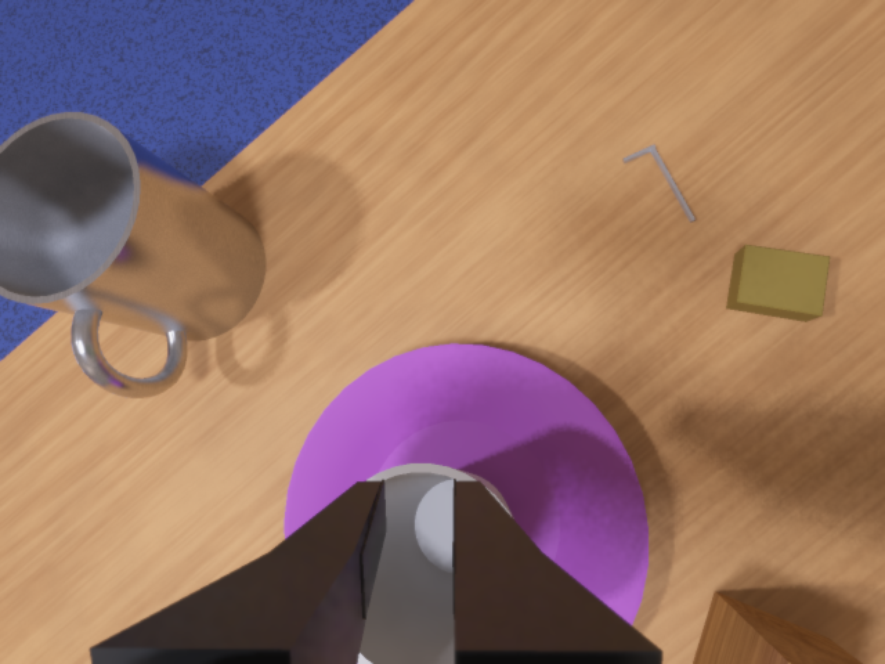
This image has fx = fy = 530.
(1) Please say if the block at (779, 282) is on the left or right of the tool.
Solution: Right.
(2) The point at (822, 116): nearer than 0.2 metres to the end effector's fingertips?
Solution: Nope.
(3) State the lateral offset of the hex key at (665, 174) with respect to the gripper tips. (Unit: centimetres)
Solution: Right by 11.8 centimetres.
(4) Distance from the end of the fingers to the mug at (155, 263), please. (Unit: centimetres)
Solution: 17.1 centimetres.
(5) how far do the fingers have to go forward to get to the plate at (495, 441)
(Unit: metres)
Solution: 0.133 metres.
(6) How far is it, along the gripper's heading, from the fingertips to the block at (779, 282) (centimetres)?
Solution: 12.8 centimetres.
